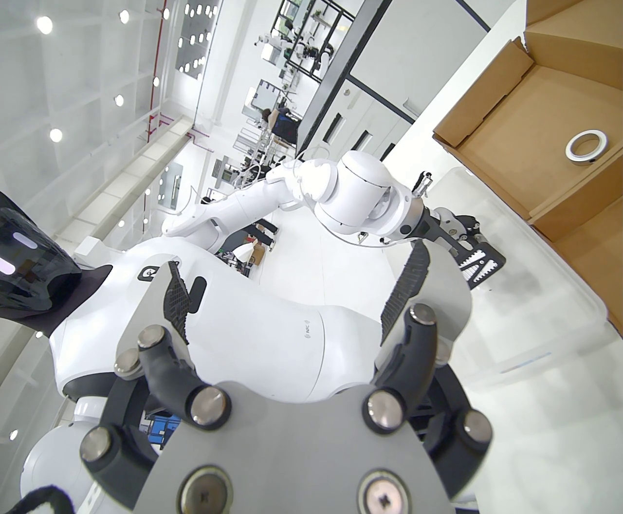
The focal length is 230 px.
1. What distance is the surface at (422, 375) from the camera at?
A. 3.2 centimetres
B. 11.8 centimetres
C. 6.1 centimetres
C
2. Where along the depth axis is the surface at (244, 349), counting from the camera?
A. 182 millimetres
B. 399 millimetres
B
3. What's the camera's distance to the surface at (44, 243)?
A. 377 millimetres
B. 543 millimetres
A
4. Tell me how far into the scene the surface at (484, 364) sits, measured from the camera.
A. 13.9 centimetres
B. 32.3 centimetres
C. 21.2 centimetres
B
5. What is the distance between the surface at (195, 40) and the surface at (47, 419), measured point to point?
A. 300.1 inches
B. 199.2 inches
A
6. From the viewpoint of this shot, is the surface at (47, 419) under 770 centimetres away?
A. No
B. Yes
B
